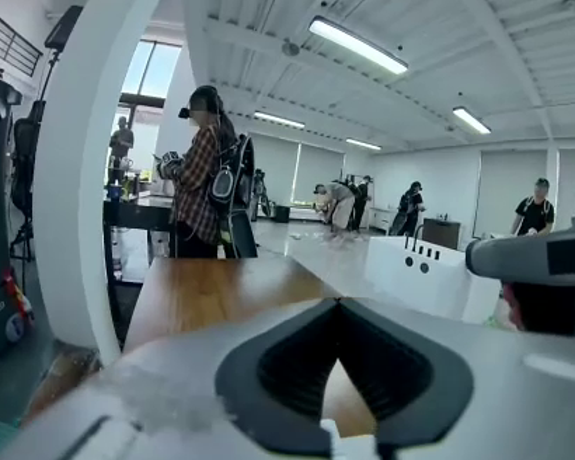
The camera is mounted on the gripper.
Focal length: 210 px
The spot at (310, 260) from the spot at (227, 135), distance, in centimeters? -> Straight line: 246 cm.
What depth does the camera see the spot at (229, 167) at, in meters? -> About 1.11 m from the camera.
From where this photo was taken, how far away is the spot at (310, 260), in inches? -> Around 129 in.
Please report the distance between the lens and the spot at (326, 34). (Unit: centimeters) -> 140 cm.
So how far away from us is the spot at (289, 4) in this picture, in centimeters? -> Estimated at 142 cm.
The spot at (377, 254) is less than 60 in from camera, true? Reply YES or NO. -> NO
